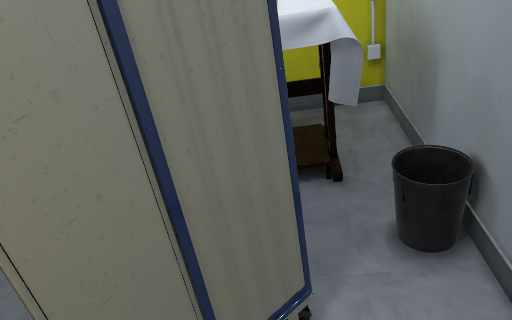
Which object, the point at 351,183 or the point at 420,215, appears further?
the point at 351,183

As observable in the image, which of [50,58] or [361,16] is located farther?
[361,16]

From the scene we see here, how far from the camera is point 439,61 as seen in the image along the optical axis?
4.995 ft

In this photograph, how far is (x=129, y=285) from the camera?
0.70 meters

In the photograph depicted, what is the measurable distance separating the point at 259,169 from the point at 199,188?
153 millimetres

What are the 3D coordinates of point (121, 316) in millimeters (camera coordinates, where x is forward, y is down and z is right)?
(705, 279, -239)

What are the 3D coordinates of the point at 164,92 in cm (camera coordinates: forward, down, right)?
(64.0, -10.9, -14.8)

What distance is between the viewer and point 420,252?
137.3 centimetres

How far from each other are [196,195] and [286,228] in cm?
30.5

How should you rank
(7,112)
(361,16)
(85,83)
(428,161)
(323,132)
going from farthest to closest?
(361,16)
(323,132)
(428,161)
(85,83)
(7,112)

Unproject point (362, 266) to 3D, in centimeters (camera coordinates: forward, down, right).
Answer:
(135.9, 36.5, 36.5)

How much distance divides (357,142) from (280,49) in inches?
55.58

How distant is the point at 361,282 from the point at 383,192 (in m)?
0.51

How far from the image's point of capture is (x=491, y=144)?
1182 mm

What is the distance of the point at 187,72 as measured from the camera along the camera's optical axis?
659 millimetres

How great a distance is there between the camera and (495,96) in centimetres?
112.6

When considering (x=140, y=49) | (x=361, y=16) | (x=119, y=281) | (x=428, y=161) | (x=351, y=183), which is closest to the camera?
(x=140, y=49)

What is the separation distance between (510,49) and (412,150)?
472 millimetres

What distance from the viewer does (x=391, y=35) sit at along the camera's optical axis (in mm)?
2189

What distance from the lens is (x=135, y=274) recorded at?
70.0cm

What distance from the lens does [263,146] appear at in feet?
2.71

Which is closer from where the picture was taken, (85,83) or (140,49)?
(85,83)

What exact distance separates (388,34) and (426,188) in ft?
4.35
